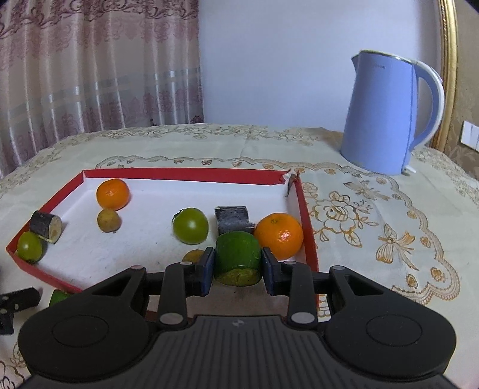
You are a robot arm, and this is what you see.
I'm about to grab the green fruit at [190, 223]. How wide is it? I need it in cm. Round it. approximately 4 centimeters
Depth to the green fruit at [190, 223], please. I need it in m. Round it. approximately 0.21 meters
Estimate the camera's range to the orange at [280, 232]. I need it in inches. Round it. approximately 7 inches
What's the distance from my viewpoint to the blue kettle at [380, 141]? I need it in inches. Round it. approximately 14 inches
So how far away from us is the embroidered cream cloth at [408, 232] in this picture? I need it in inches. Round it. approximately 9 inches
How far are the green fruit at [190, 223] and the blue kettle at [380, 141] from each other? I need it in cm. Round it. approximately 36 centimeters
